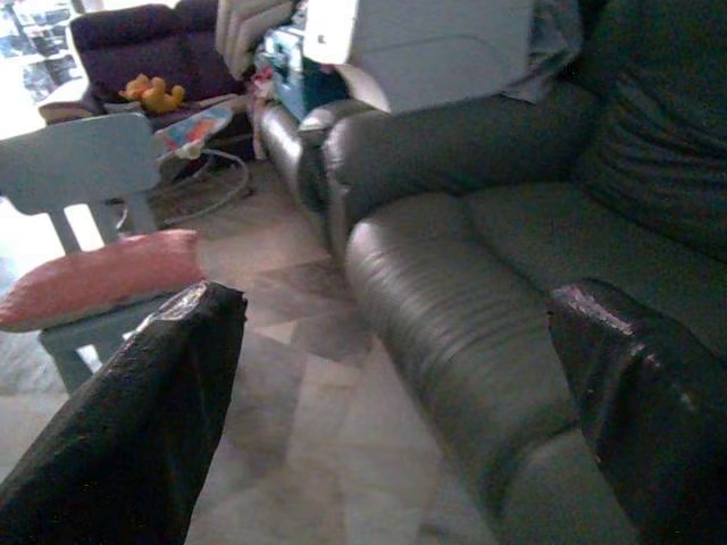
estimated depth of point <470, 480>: 53.4 centimeters.
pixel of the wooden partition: Not in view.
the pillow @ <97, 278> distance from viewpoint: 103.7 centimeters.
